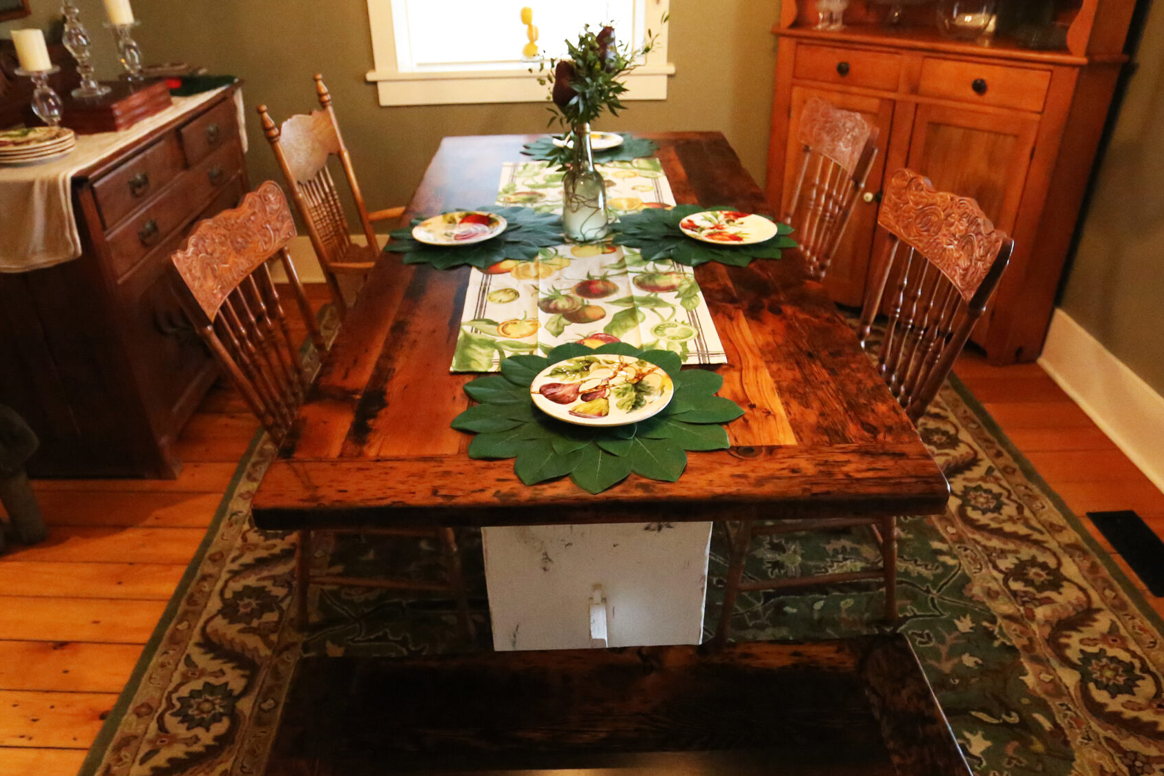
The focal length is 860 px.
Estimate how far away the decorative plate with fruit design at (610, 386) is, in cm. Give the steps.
Edges: (529, 389), (674, 389)
Actual span ~ 21.1 cm
Apparent span = 674 - 529 = 145 px
Distance from the camera = focal length * actual span / apparent span = 860 * 21.1 / 145 = 125.1 cm
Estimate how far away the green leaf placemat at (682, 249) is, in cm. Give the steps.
Edges: (610, 234), (790, 234)
Actual span ~ 37.8 cm
Apparent span = 790 - 610 = 180 px
Distance from the camera = focal length * actual span / apparent span = 860 * 37.8 / 180 = 180.6 cm
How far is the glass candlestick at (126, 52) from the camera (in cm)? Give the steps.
Edges: (121, 24), (137, 80)
Actual span ~ 18.4 cm
Apparent span = sqrt((137 - 121)**2 + (80 - 24)**2) = 58 px
Distance from the camera = focal length * actual span / apparent span = 860 * 18.4 / 58 = 272.8 cm
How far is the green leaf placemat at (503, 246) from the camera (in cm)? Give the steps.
Edges: (385, 251), (561, 220)
Actual span ~ 37.6 cm
Apparent span = sqrt((561 - 385)**2 + (251 - 220)**2) = 179 px
Distance from the camera = focal length * actual span / apparent span = 860 * 37.6 / 179 = 180.6 cm
